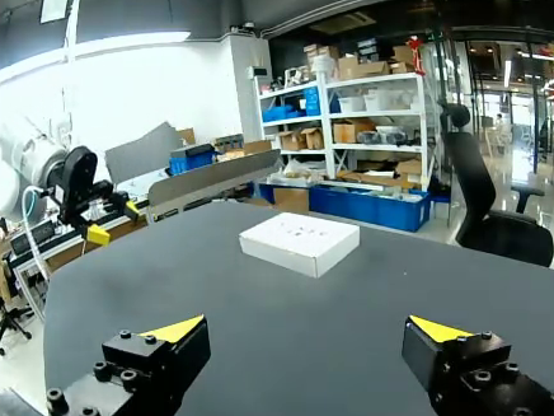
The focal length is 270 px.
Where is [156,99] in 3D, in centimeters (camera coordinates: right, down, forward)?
(-162.7, -144.8, 312.0)

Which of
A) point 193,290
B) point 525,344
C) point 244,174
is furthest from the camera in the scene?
point 244,174

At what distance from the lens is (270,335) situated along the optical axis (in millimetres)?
309

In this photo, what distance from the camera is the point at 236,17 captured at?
320.4cm

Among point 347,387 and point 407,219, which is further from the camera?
point 407,219

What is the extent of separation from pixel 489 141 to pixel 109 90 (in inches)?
230.42

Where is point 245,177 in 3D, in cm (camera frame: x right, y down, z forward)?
(-29.5, -28.7, 250.1)

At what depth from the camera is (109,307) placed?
0.41 metres

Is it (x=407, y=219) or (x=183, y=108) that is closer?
(x=407, y=219)

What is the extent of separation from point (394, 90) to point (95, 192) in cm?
274.6

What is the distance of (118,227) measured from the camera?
1.36 metres

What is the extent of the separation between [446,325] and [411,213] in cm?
205.2

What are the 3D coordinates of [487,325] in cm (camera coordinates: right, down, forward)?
(25.5, 14.1, 22.9)

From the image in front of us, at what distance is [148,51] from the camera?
2878 mm

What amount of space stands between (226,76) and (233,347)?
401.0cm

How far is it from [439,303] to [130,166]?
3.17 meters

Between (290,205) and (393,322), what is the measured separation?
1960 millimetres

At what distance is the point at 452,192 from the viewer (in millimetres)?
2036

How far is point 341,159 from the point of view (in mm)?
3160

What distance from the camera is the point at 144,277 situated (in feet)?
1.66

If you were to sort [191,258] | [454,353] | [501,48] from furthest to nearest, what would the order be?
[501,48]
[191,258]
[454,353]

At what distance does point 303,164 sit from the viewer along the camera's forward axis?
353.3 centimetres

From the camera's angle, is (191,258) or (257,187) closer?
(191,258)
